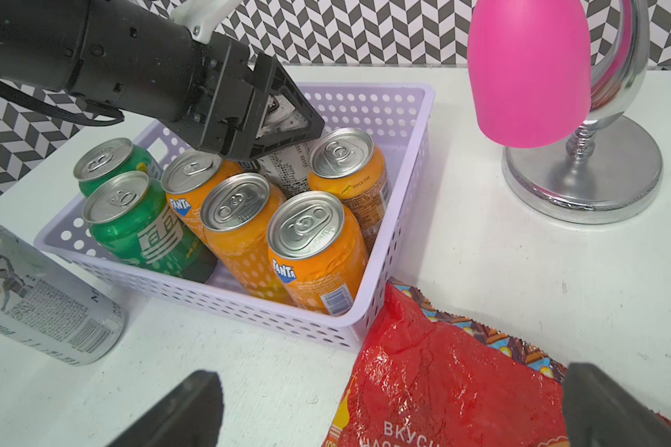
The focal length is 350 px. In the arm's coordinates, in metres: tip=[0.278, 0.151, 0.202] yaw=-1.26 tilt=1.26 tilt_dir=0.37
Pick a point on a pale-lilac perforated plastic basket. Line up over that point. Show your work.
Pale-lilac perforated plastic basket: at (220, 300)
Going straight down, the gripper lands: below the image
Gap right in the image ≈ -0.142 m
Gap up in the image ≈ 0.098 m
Image right, in the arm's axes = (cos(yaw), sin(yaw)) = (cos(-1.26), sin(-1.26)) = (0.306, -0.952)
Image up, in the arm's axes = (-sin(yaw), cos(yaw)) = (0.952, 0.306)
Move = gap right × image right + gap up × image up = -0.142 × (0.306, -0.952) + 0.098 × (0.952, 0.306) = (0.050, 0.165) m
New position = tip + move = (0.278, 0.151) + (0.050, 0.165) = (0.328, 0.316) m
Length of the move = √(0.050² + 0.165²) = 0.172 m
Lined up before moving (within 0.02 m)? 0.172 ≥ 0.02, so no
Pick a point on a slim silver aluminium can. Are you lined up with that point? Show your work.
Slim silver aluminium can: at (290, 169)
Going straight down, the gripper lands: below the image
Gap right in the image ≈ -0.087 m
Gap up in the image ≈ 0.187 m
Image right, in the arm's axes = (cos(yaw), sin(yaw)) = (cos(-1.26), sin(-1.26)) = (0.306, -0.952)
Image up, in the arm's axes = (-sin(yaw), cos(yaw)) = (0.952, 0.306)
Move = gap right × image right + gap up × image up = -0.087 × (0.306, -0.952) + 0.187 × (0.952, 0.306) = (0.151, 0.140) m
New position = tip + move = (0.278, 0.151) + (0.151, 0.140) = (0.429, 0.291) m
Length of the move = √(0.151² + 0.140²) = 0.206 m
Lined up (within 0.02 m)? 0.206 ≥ 0.02, so no
